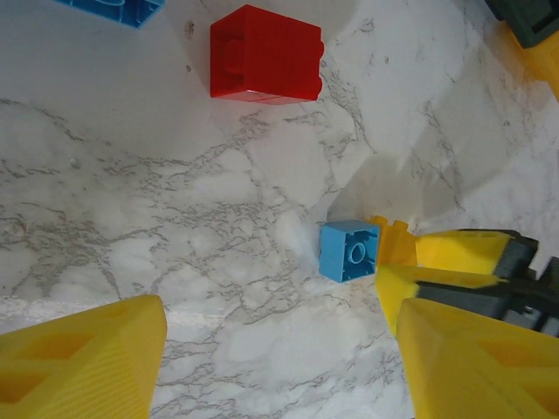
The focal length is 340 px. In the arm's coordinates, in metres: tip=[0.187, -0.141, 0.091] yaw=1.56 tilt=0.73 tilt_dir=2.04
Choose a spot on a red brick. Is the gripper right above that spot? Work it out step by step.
Red brick: at (265, 55)
Going straight down, the gripper lands at: (173, 242)
Offset right in the picture ≈ 0.029 m
Offset up in the picture ≈ 0.079 m
Picture right, in the arm's axes = (cos(yaw), sin(yaw)) = (cos(1.56), sin(1.56)) = (0.011, 1.000)
Picture up, in the arm's axes = (-sin(yaw), cos(yaw)) = (-1.000, 0.011)
Move = offset right × picture right + offset up × picture up = 0.029 × (0.011, 1.000) + 0.079 × (-1.000, 0.011) = (-0.079, 0.030) m
Target = tip + move = (0.187, -0.141) + (-0.079, 0.030) = (0.108, -0.111) m
Length of the move = √((-0.079)² + 0.030²) = 0.085 m
Lined up (within 0.02 m)? 0.085 ≥ 0.02, so no
